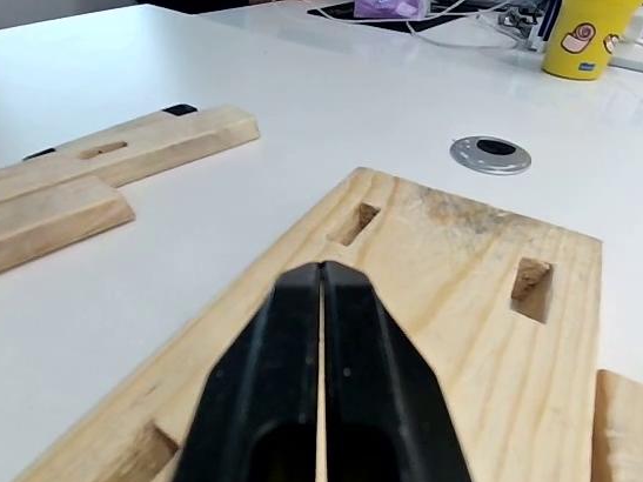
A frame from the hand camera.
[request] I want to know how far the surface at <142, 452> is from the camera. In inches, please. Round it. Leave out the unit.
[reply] 4
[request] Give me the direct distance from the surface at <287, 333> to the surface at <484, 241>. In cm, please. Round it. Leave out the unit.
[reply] 13
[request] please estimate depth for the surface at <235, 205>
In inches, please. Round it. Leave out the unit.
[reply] 9
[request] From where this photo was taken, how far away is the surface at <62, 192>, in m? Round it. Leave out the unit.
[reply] 0.20
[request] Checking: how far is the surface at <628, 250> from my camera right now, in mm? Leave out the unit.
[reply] 203
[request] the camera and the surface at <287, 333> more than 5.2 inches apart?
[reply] no
